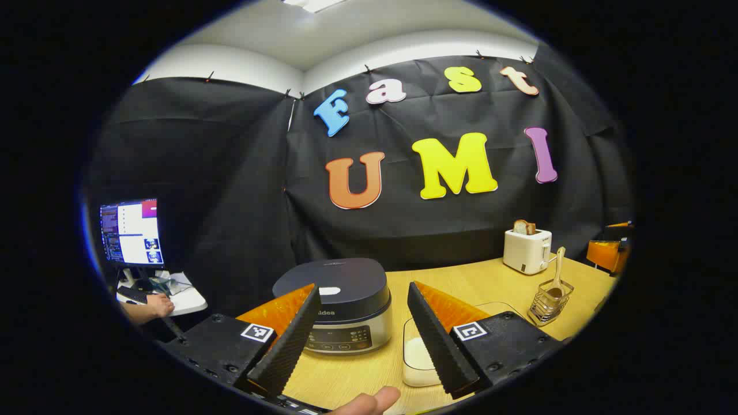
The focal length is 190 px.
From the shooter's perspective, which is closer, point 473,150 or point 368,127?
point 473,150

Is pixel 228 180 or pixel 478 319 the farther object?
pixel 228 180

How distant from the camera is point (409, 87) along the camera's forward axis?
2.305ft

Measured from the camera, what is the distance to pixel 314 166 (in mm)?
901

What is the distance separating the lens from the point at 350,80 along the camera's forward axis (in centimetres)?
85.3

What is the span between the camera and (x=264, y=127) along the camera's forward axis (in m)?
0.860

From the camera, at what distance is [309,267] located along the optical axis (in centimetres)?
34.0

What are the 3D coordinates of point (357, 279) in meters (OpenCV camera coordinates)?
(-0.017, 0.126, 0.268)

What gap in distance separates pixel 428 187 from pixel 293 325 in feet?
2.301

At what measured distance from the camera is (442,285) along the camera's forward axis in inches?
20.13

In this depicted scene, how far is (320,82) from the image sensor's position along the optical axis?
0.984 metres

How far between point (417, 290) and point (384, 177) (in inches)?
26.64

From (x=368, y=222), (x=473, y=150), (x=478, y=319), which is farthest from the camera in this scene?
(x=368, y=222)

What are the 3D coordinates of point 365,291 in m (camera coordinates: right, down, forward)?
(-0.004, 0.127, 0.225)

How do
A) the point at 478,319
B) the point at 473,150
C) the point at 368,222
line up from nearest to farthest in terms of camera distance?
the point at 478,319 < the point at 473,150 < the point at 368,222

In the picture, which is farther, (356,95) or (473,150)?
(356,95)

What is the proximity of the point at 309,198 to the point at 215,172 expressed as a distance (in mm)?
538

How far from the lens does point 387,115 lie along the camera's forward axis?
2.479 ft

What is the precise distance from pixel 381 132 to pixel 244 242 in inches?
35.78

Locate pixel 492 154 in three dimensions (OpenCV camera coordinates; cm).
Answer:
(49.3, -24.3, 57.3)

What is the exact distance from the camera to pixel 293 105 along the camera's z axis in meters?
1.003

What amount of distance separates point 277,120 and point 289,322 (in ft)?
3.999

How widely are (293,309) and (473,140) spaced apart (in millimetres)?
793
